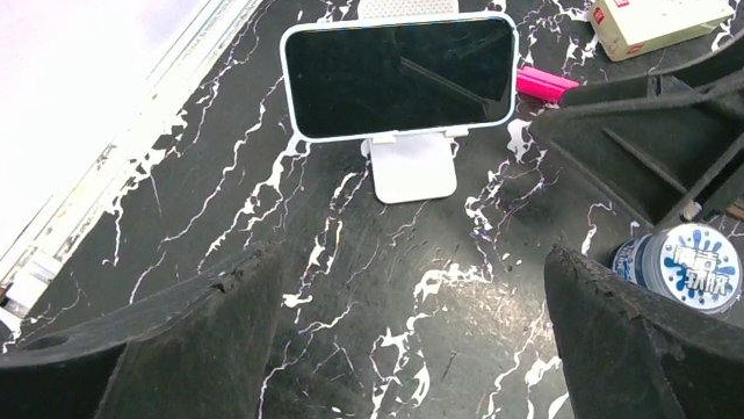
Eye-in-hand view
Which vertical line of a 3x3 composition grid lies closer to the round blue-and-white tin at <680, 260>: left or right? Right
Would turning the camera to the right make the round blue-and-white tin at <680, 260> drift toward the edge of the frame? No
